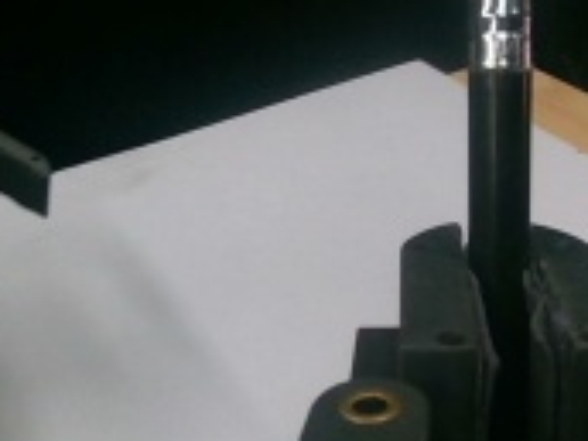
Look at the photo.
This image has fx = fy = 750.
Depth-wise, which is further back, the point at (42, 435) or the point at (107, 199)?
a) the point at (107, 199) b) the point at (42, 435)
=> a
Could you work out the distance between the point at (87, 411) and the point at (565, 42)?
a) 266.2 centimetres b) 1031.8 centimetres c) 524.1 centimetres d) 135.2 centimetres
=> d
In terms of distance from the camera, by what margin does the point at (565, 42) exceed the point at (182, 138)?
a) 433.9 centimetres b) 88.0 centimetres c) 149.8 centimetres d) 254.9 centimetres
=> b
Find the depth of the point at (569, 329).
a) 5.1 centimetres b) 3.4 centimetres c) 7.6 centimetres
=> c
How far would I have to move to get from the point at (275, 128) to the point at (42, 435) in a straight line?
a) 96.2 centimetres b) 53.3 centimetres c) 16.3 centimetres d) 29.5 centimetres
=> d
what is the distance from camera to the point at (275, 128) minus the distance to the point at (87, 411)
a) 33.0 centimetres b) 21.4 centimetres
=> b
